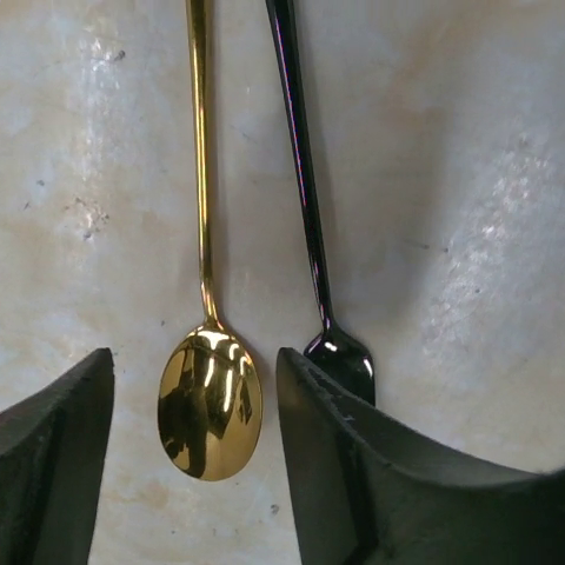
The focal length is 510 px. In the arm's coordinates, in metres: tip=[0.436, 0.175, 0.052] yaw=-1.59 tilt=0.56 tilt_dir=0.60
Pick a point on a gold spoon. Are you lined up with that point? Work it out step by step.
Gold spoon: at (210, 409)
Where the gripper would land: (227, 310)
Error right in the image ~ 0.001 m
Error up in the image ~ -0.028 m
Image right, in the arm's axes = (cos(yaw), sin(yaw)) = (cos(-1.59), sin(-1.59)) = (-0.019, -1.000)
Image up, in the arm's axes = (-sin(yaw), cos(yaw)) = (1.000, -0.019)
Move = error right * image right + error up * image up = 0.001 * (-0.019, -1.000) + (-0.028) * (1.000, -0.019) = (-0.028, 0.000) m
New position = tip + move = (0.436, 0.175) + (-0.028, 0.000) = (0.408, 0.175) m
Length of the move = sqrt((-0.028)**2 + 0.000**2) = 0.028 m
Lined up (within 0.02 m)? 0.028 >= 0.02, so no
